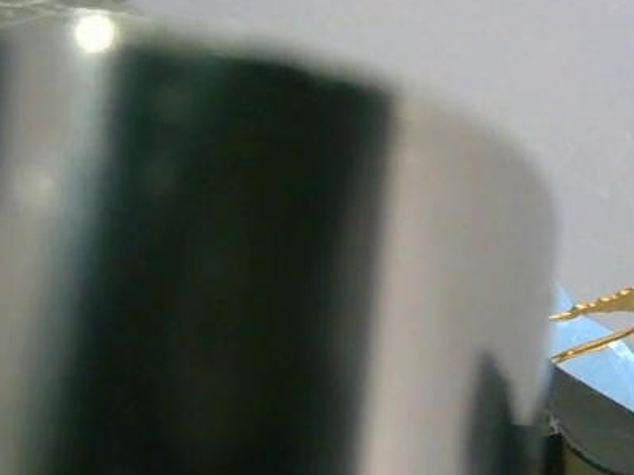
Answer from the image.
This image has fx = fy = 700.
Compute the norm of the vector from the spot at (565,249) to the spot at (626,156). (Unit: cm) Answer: Approximately 10.3 cm.
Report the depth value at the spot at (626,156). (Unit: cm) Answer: Approximately 45.6 cm.
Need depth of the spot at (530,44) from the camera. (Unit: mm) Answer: Approximately 453 mm.
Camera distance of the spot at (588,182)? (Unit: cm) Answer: Approximately 48.7 cm.
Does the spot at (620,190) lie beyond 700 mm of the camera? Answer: No.
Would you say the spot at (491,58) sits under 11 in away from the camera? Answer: No.
